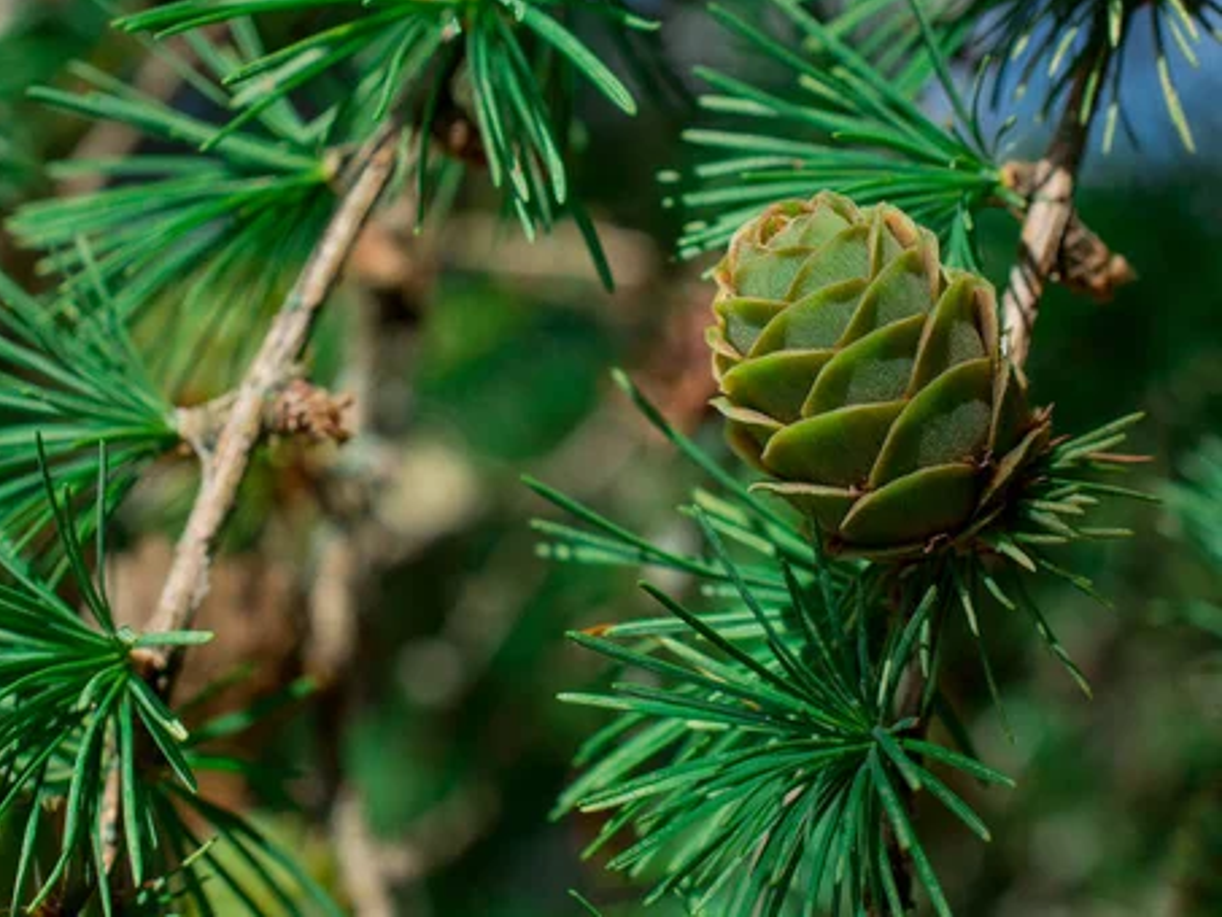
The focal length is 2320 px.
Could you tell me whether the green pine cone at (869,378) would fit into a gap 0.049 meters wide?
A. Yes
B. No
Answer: A
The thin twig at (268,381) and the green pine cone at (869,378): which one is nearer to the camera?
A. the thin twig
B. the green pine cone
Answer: B
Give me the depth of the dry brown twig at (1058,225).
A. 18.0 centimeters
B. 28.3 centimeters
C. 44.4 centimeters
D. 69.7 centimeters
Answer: A
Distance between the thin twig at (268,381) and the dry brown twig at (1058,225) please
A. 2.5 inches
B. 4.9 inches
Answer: A
